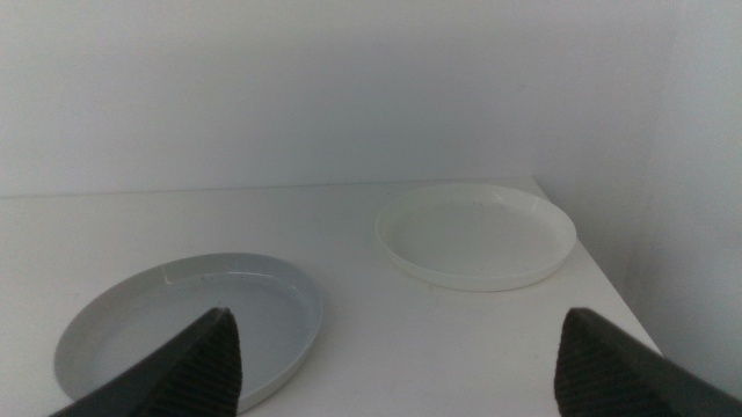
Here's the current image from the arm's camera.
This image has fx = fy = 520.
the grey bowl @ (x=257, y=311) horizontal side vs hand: left
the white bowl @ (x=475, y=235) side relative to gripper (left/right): right
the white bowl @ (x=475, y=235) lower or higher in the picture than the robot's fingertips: higher
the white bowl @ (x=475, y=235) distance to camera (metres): 0.537
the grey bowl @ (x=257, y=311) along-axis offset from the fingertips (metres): 0.270
